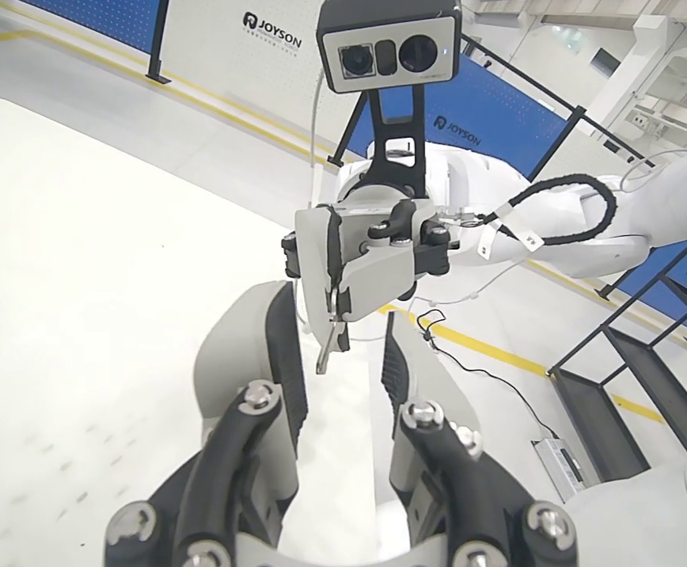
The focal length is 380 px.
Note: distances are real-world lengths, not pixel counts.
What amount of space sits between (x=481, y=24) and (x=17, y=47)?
20.082 feet

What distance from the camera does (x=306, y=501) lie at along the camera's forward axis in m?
0.297

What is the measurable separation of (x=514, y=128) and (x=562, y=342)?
1.643 m

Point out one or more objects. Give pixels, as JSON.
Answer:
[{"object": "key", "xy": [329, 346]}]

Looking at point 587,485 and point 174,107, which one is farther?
point 174,107

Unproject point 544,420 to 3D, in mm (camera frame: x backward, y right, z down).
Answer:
(-1759, 987, 664)

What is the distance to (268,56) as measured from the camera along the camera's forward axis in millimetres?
2772

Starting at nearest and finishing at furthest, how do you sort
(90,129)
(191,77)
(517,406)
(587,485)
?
(587,485)
(517,406)
(90,129)
(191,77)

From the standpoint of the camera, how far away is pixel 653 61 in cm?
377.9

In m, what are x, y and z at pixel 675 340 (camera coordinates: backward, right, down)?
(-3.312, 3.092, 0.518)

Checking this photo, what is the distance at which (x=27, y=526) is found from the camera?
0.201 meters

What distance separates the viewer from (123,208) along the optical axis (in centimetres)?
47.2

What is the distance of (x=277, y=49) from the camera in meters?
2.743

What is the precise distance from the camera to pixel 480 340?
206.7 cm

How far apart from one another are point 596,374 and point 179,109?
324.1 cm

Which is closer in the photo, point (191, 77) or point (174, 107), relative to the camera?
point (174, 107)

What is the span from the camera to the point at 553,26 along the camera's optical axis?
5.151 meters

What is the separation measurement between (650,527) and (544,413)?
5.745 feet
